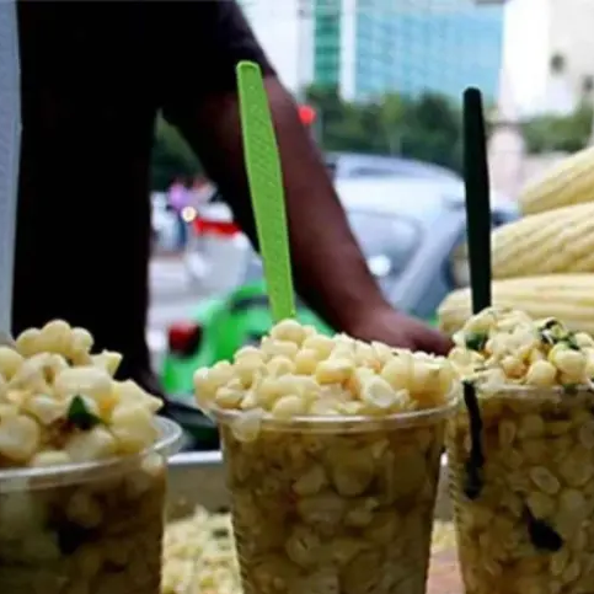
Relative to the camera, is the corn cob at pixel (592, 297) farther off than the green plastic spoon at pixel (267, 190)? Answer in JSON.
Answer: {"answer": true}
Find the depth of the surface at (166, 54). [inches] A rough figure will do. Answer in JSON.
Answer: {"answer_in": 45}
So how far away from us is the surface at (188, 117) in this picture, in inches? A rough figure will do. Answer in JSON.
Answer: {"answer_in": 46}
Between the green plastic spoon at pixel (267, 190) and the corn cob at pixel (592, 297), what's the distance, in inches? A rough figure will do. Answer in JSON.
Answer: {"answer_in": 14}
